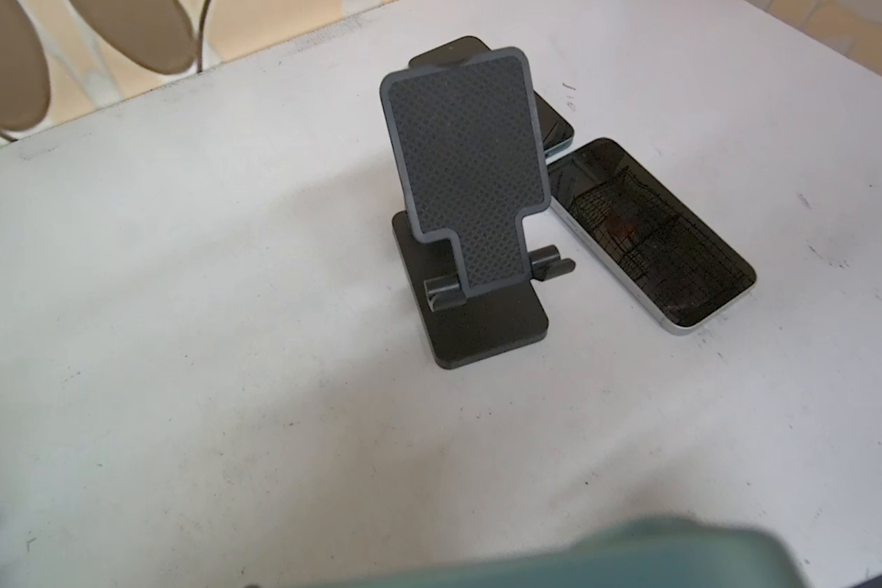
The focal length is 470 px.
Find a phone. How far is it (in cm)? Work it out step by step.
Pixel: (648, 237)
Edges: (566, 155), (720, 309)
Apparent size = sqrt((720 - 566)**2 + (309 - 155)**2) = 218 px
Physical size ~ 14.4 cm
Distance from the camera = focal length * physical size / apparent size = 470 * 14.4 / 218 = 31.0 cm
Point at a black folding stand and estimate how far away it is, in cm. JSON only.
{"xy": [461, 115], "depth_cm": 20.7}
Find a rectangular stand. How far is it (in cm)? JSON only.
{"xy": [498, 321], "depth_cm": 27.3}
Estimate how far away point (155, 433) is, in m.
0.25
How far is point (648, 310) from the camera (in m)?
0.28
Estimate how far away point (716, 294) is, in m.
0.28
